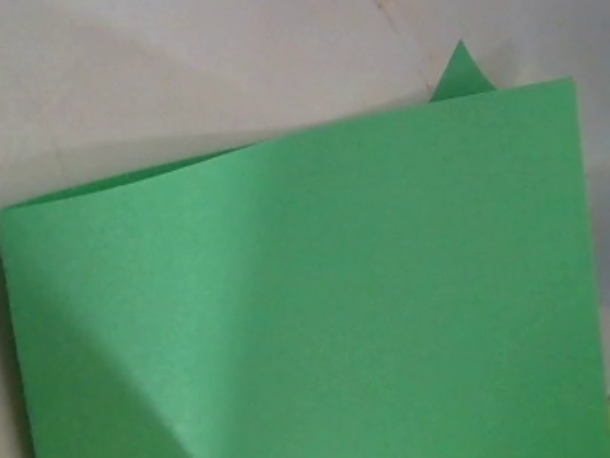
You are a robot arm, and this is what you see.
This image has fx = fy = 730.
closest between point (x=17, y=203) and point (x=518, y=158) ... Point (x=17, y=203)
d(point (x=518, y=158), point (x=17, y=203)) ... 73 mm
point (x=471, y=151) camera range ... 103 mm
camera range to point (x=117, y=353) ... 67 mm
